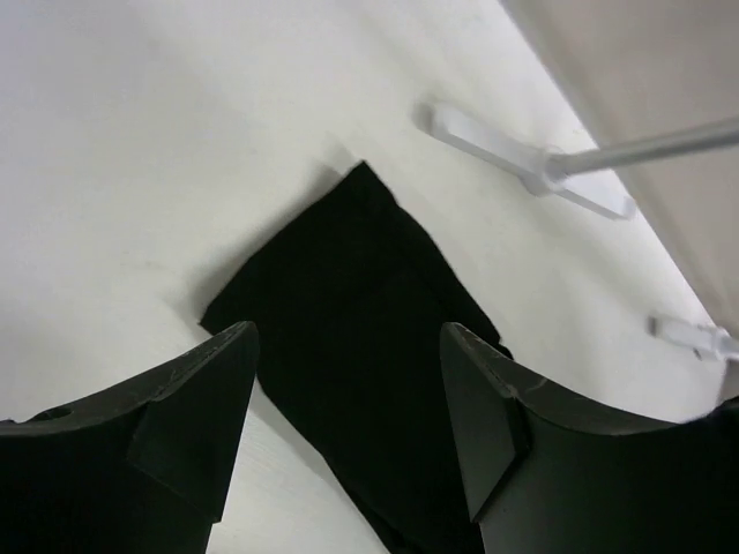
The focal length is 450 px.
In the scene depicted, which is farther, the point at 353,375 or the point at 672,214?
the point at 672,214

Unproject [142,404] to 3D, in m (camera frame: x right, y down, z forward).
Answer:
(-0.041, 0.021, 0.079)

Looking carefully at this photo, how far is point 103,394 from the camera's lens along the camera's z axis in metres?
0.09

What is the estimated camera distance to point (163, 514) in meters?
0.08

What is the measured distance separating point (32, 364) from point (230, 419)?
249 mm

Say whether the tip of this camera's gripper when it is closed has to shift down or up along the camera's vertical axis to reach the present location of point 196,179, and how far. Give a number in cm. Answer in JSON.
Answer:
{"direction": "up", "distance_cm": 9.6}

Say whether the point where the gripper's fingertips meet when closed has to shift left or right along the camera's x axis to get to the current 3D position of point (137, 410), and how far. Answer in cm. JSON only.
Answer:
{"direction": "left", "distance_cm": 3.4}

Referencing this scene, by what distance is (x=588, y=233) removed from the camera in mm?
612

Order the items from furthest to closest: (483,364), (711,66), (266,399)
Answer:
(711,66)
(266,399)
(483,364)

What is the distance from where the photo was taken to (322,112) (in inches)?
15.96

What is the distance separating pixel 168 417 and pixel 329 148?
0.36 m

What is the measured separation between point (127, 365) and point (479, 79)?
1.505ft

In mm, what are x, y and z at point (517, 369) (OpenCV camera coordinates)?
(32, 19, 100)

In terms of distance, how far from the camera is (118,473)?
6.7 centimetres

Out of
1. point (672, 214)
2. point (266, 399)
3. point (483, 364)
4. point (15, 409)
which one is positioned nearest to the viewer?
point (483, 364)

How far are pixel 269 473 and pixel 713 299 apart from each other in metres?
0.82

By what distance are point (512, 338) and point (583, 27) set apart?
0.39 metres

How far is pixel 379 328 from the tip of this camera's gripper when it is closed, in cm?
26.2

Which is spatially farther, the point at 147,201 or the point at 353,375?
the point at 353,375

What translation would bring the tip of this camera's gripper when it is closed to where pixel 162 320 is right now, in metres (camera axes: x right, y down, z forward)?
(-0.149, 0.011, 0.181)

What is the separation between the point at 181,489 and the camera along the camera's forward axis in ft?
0.29

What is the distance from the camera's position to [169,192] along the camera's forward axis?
1.100 ft

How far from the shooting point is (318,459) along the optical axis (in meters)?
0.39

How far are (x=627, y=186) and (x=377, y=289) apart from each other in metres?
0.48

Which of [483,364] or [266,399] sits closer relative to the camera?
[483,364]

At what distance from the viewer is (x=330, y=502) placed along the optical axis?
1.303 feet

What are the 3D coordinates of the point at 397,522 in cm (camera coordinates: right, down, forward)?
(2.3, 22.1, 41.6)
